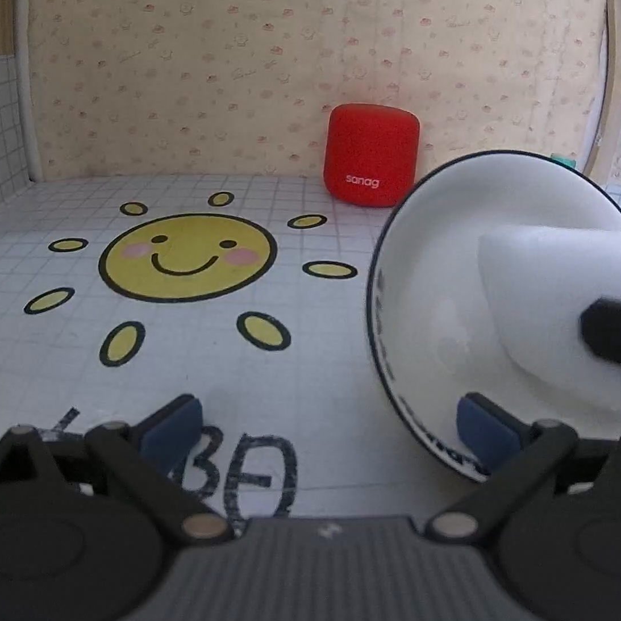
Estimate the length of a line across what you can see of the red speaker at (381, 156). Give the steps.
Real size ≈ 7.6 cm
Opposite edges: (325, 150), (417, 161)
Size in the image = √((417 - 325)² + (161 - 150)²) = 93 px
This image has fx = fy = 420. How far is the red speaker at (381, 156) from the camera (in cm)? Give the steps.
Depth = focal length × real size / size in the image = 420 × 7.6 / 93 = 34.3 cm
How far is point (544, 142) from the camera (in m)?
0.369
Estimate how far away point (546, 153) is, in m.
0.376
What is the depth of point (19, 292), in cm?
20.9
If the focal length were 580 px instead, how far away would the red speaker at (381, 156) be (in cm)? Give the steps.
Depth = focal length × real size / size in the image = 580 × 7.6 / 93 = 47.4 cm
